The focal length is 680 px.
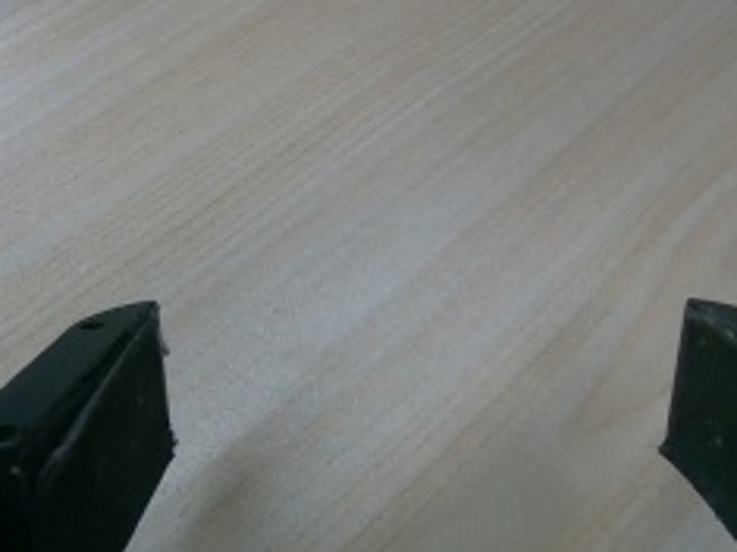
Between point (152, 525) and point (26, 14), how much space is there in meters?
0.13

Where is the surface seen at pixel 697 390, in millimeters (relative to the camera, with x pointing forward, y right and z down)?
(86, 42, 15)

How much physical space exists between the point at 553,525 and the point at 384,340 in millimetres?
44

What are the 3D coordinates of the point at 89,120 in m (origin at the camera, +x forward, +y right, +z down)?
(0.154, -0.063, -0.035)

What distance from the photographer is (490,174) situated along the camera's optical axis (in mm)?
148

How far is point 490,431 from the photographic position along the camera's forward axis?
0.12 metres

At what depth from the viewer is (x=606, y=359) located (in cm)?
12.7

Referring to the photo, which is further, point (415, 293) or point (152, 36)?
point (152, 36)

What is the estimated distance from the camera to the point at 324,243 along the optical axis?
139mm

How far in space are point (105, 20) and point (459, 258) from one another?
4.27 inches

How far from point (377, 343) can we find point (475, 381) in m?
0.02

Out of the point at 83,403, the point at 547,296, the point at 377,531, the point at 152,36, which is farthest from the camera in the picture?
the point at 152,36

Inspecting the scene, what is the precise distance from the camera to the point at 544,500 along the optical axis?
11.5cm

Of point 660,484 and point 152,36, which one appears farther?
point 152,36

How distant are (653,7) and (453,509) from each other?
137 mm

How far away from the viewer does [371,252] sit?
13.8 cm

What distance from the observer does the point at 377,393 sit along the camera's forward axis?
0.12 metres

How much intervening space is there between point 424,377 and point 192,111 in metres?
0.08

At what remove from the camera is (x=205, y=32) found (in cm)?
16.8

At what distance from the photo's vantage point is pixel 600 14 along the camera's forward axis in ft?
0.57

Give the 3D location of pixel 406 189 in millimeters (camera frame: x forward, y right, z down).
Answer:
(146, 8, -18)

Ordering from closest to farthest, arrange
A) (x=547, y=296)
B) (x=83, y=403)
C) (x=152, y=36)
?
1. (x=83, y=403)
2. (x=547, y=296)
3. (x=152, y=36)

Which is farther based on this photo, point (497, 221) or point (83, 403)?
point (497, 221)
